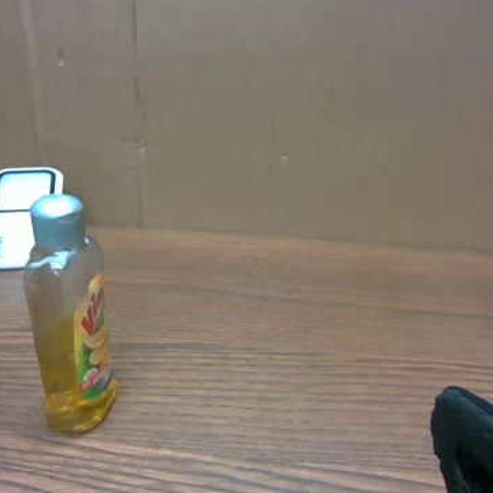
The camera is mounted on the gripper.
1. distance from the yellow bottle at <65, 266> to the white barcode scanner at <19, 185>?
Options: 16.7 centimeters | 32.8 centimeters
32.8 centimeters
2. The yellow bottle less wide than 8.1 centimeters?
Options: Yes | No
Yes
